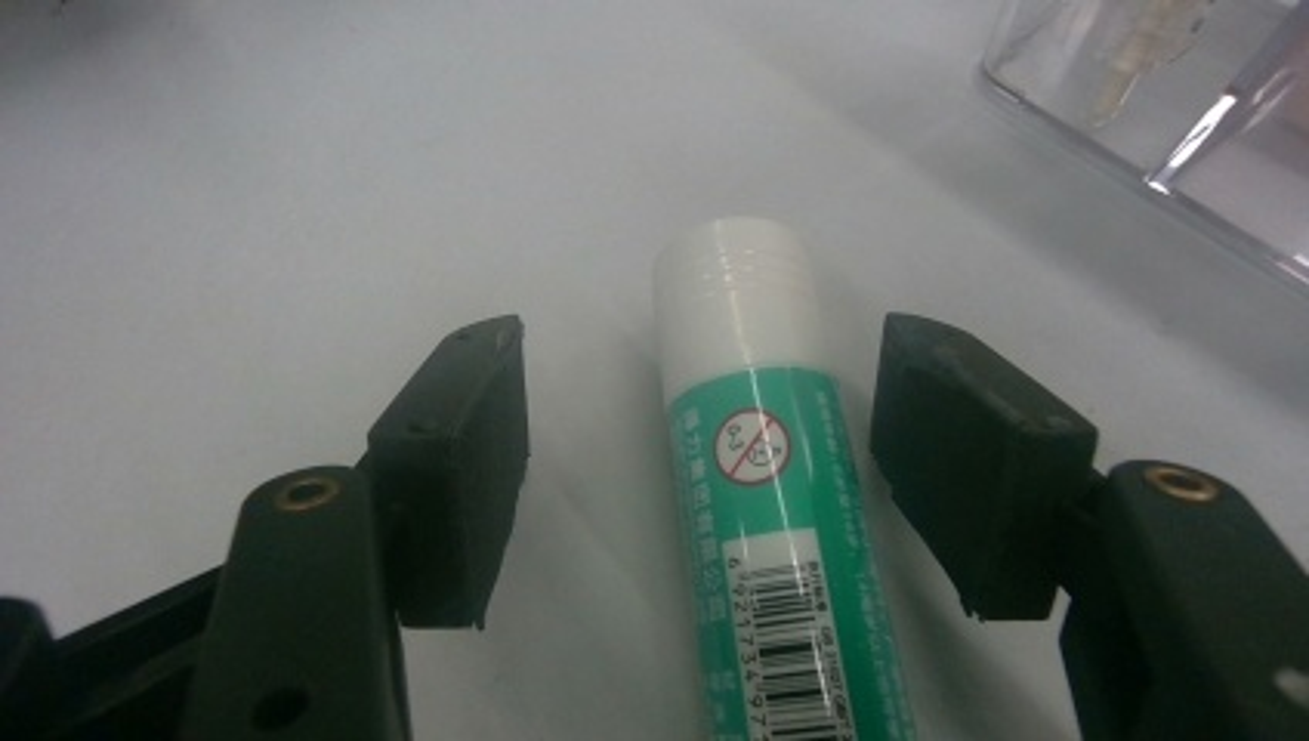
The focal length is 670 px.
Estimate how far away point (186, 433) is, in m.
0.121
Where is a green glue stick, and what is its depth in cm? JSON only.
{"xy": [798, 646], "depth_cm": 7.5}
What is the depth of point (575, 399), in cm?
11.7
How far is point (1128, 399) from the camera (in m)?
0.108
